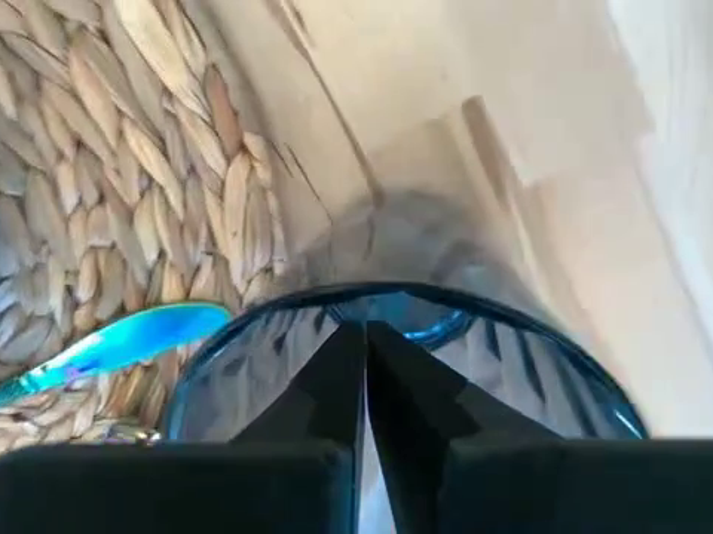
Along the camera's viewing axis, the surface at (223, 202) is 0.177 m out.
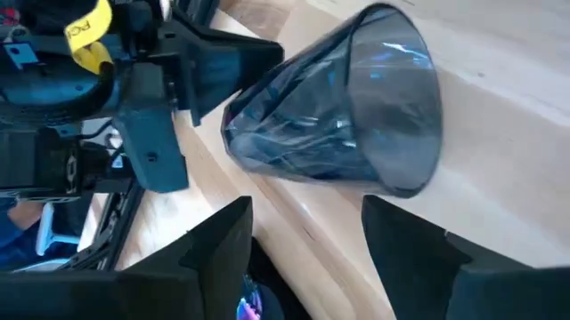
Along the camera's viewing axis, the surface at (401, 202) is 0.171 m out.
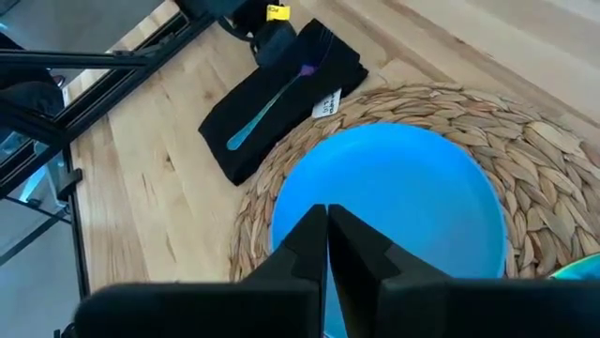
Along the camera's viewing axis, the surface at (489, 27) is 0.343 m out.
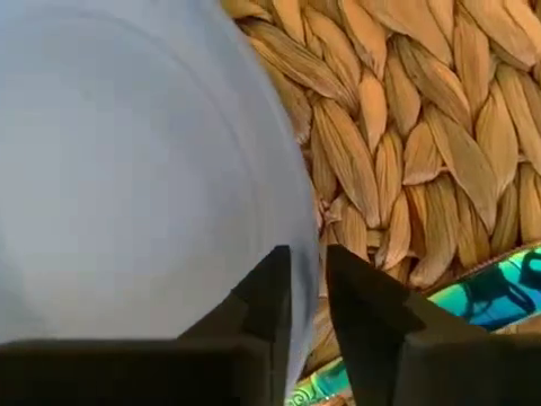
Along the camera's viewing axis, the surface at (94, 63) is 0.133 m out.
